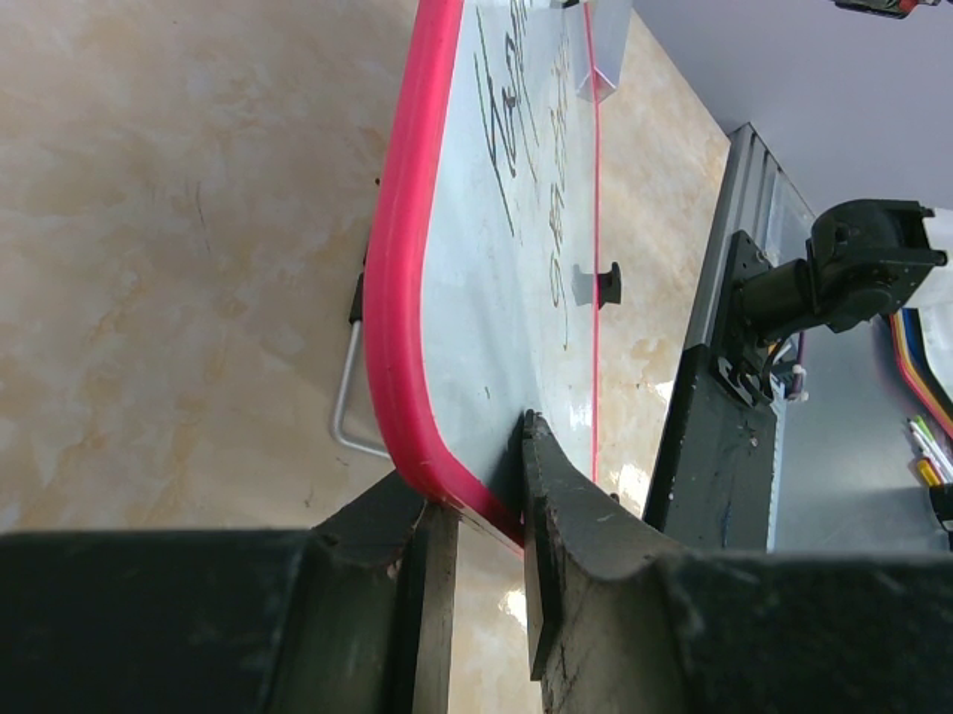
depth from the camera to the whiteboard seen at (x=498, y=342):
5 inches
